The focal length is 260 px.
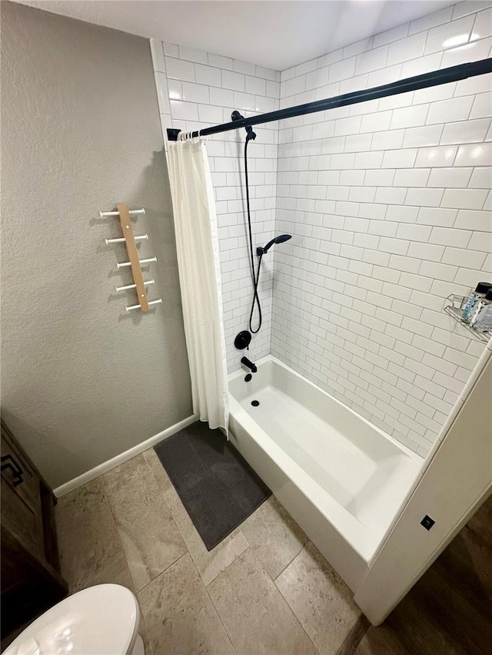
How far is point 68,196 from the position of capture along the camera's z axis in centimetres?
115

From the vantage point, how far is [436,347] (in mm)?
1329

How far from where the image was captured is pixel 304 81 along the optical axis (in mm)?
1499

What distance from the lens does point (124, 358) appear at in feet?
5.20

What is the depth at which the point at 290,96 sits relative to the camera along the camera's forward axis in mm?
1599

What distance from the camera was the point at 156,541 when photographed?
145 cm

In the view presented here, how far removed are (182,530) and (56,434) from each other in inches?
36.0

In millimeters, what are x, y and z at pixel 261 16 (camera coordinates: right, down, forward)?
(62, -1215, 1006)

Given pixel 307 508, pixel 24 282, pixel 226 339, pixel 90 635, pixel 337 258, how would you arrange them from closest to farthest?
pixel 90 635 < pixel 24 282 < pixel 307 508 < pixel 337 258 < pixel 226 339

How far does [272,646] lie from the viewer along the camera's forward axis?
3.69 feet

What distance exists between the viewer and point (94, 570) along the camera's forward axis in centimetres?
134

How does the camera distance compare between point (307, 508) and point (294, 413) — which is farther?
point (294, 413)

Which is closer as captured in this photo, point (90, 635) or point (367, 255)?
point (90, 635)

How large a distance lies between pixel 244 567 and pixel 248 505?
29cm

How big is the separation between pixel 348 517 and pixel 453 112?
1.84 meters

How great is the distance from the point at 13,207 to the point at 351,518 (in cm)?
205

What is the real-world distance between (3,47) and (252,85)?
3.82ft

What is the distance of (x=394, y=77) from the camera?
1181 millimetres

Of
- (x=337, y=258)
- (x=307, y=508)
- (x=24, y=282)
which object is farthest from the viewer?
(x=337, y=258)

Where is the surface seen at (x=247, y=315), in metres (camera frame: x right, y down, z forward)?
(0.02, -0.10, 2.14)

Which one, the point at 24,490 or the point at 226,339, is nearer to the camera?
the point at 24,490

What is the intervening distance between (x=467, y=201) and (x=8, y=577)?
95.4 inches

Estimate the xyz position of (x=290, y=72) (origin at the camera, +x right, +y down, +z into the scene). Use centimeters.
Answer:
(27, -153, 155)
